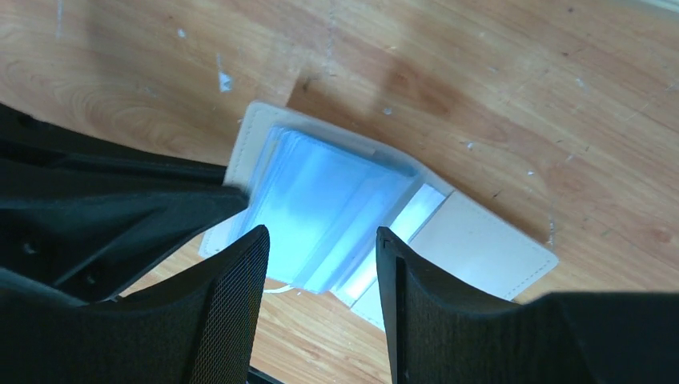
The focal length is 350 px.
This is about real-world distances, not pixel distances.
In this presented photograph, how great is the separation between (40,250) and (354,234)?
129 mm

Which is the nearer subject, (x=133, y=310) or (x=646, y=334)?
(x=646, y=334)

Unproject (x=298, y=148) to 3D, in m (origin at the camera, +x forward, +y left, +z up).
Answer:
(0.146, 0.016, 0.018)

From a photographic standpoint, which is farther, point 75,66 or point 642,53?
point 75,66

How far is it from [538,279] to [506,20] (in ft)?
0.423

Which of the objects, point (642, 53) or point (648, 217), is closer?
point (642, 53)

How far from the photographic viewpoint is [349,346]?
0.246 metres

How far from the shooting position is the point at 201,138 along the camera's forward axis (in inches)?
7.44

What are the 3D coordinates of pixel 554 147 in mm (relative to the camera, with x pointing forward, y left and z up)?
(144, -92, 18)

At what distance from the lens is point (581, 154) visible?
0.143m

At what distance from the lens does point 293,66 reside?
15.6 cm

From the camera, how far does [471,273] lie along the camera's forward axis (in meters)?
0.171

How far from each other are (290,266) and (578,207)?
0.142 metres

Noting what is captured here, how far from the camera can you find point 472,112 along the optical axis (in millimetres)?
146

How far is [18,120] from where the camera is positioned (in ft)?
0.400

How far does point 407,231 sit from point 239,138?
0.303ft

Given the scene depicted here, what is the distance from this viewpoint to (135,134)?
0.199m
